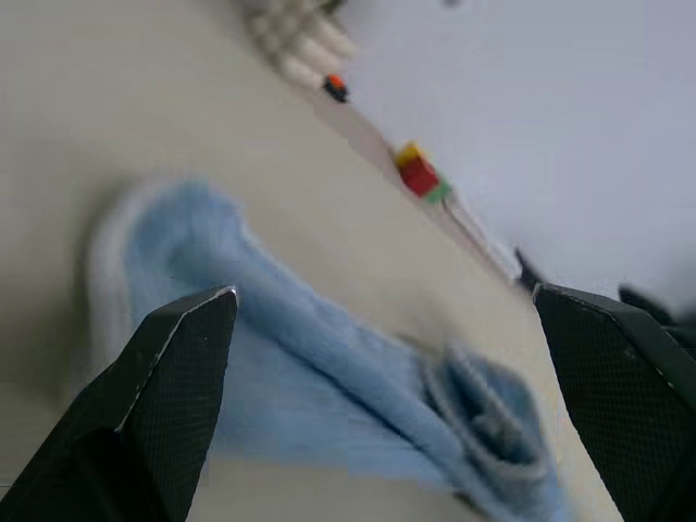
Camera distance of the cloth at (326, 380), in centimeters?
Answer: 18.3
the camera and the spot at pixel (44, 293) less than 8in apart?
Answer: Yes
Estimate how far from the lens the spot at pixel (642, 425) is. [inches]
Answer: 2.6
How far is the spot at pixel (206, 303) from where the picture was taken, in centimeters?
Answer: 8.5
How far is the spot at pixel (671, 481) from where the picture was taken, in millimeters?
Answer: 60
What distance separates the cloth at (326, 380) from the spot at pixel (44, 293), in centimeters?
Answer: 10.9
